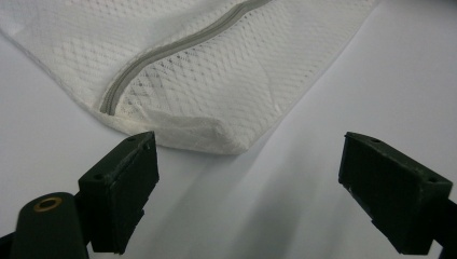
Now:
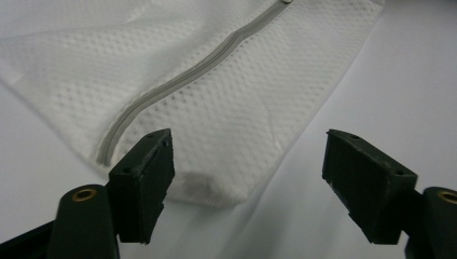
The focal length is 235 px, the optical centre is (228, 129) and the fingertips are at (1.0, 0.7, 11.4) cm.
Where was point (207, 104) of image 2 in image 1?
[211, 66]
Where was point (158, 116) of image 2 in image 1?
[164, 71]
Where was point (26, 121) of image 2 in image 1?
[27, 70]
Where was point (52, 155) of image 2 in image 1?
[54, 104]
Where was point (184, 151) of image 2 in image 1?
[189, 104]
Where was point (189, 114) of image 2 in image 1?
[193, 73]
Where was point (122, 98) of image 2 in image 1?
[126, 57]
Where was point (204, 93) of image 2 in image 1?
[208, 56]
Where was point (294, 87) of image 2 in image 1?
[294, 59]
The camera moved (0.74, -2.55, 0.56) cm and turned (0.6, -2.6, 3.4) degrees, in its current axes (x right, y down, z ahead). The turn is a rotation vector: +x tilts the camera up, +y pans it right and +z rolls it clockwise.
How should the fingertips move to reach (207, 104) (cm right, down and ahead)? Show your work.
Match in image 1: (211, 66)
Lens distortion: small
Corrected for the turn = (211, 66) rotated by (-0.6, 2.6, -3.4) degrees = (218, 70)
Shift in y = 70 − 104 = -34 px
Pixels from centre = 70 − 129 = -59 px
Depth = (focal length × move down − pixels from centre × move ahead) / shift = (235 × (-2.55) − (-59) × 0.56) / (-34) = (-599.25 − (-33.04)) / (-34) = -566.21 / (-34) = 16.7 cm
Right of the camera = (x − centre x) × depth / focal length = (207 − 228) × 16.7 / 235 = -1.5 cm
Down from the camera = (y − centre y) × depth / focal length = (104 − 129) × 16.7 / 235 = -1.8 cm
Offset = (right, down, depth) − fingertips = (-1.5, -1.8, 16.7) − (1.0, 0.7, 11.4) = (-2.5, -2.5, 5.3) cm
Between the fingers? no
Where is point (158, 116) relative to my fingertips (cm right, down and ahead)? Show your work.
Match in image 1: (164, 71)
Lens distortion: small
Corrected for the turn = (164, 71) rotated by (-0.6, 2.6, -3.4) degrees = (172, 78)
Shift in y = 78 − 116 = -38 px
Pixels from centre = 78 − 129 = -51 px
Depth = (focal length × move down − pixels from centre × move ahead) / shift = (235 × (-2.55) − (-51) × 0.56) / (-38) = (-599.25 − (-28.56)) / (-38) = -570.69 / (-38) = 15.0 cm
Right of the camera = (x − centre x) × depth / focal length = (158 − 228) × 15.0 / 235 = -4.5 cm
Down from the camera = (y − centre y) × depth / focal length = (116 − 129) × 15.0 / 235 = -0.8 cm
Offset = (right, down, depth) − fingertips = (-4.5, -0.8, 15.0) − (1.0, 0.7, 11.4) = (-5.5, -1.5, 3.6) cm
Between the fingers? no
